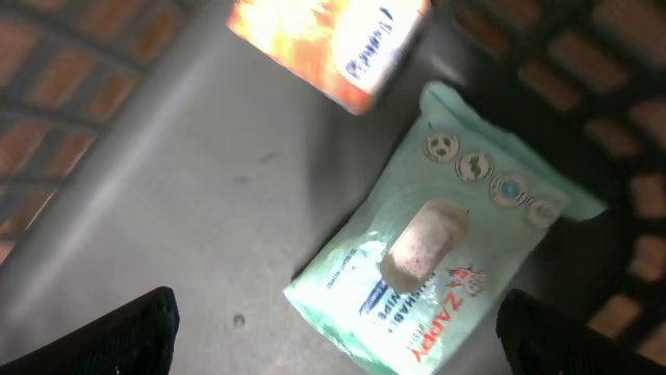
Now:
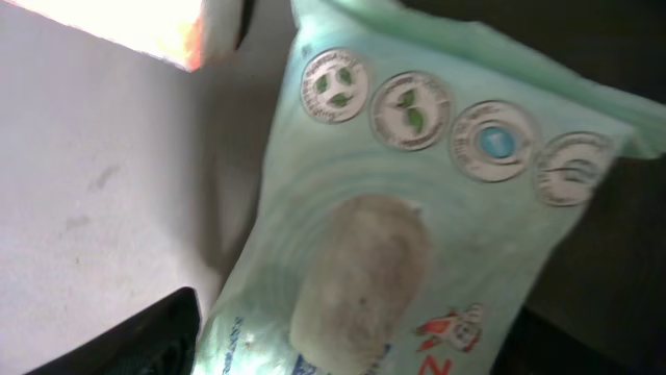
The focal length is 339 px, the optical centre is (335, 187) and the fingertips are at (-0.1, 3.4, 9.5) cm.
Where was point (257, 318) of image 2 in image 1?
[364, 249]
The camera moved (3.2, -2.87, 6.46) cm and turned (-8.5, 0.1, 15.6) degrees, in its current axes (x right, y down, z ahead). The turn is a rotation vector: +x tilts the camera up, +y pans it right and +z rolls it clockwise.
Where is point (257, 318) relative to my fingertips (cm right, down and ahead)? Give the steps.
Same point in image 1: (364, 249)
Lens distortion: small
With the camera's turn undone = (364, 249) rotated by (8.5, -0.1, -15.6) degrees = (372, 189)
Disparity in y = 189 - 318 = -129 px
Pixels from centre = 189 - 187 = 2 px
Depth = (focal length * move down - pixels from centre * move ahead) / disparity = (339 * (-2.87) - 2 * 6.46) / (-129) = (-972.93 - 12.92) / (-129) = -985.85 / (-129) = 7.6 cm
Right of the camera = (x - centre x) * depth / focal length = (257 - 335) * 7.6 / 339 = -1.7 cm
Down from the camera = (y - centre y) * depth / focal length = (318 - 187) * 7.6 / 339 = 2.9 cm
From the fingertips = (right, down, depth) - fingertips = (-1.7, 2.9, 7.6) - (-0.1, 3.4, 9.5) = (-1.6, -0.5, -1.9) cm
Would the fingertips close on that exact spot? maybe
